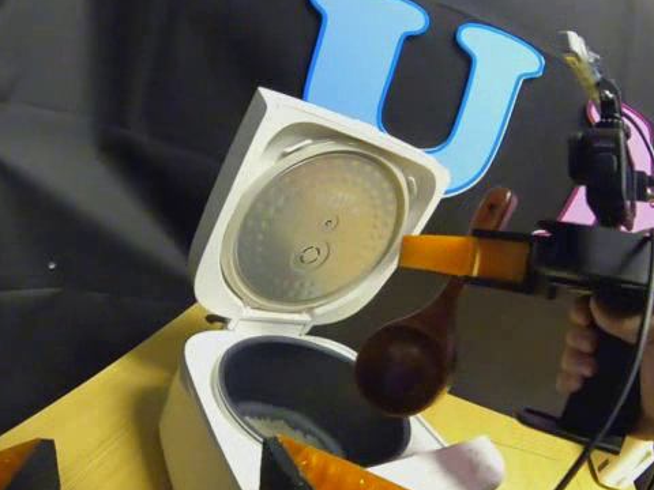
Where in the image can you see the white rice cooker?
[233,489]

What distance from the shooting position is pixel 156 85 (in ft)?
2.003

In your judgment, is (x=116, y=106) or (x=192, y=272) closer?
(x=192, y=272)

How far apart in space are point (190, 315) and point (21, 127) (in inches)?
18.53

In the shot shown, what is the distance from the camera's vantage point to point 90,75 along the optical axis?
58.5cm

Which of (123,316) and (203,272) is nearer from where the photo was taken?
(203,272)

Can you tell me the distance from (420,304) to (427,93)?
371 mm

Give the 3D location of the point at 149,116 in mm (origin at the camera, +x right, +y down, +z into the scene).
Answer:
(-271, -240, 630)

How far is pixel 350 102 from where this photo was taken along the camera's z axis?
595 millimetres

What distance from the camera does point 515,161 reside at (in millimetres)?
590

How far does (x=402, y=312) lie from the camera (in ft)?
2.411

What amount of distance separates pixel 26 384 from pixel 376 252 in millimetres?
751

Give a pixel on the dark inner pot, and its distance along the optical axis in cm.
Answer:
(286, 385), 48.1 cm

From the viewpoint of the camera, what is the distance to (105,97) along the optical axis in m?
0.610

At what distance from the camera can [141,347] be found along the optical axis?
559 mm

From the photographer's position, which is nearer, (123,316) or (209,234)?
(209,234)

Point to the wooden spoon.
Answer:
[417, 351]

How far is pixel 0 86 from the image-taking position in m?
0.488

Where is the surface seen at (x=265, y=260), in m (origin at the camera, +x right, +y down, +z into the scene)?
(-0.060, 0.017, 0.419)

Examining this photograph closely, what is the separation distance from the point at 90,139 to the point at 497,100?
2.109ft
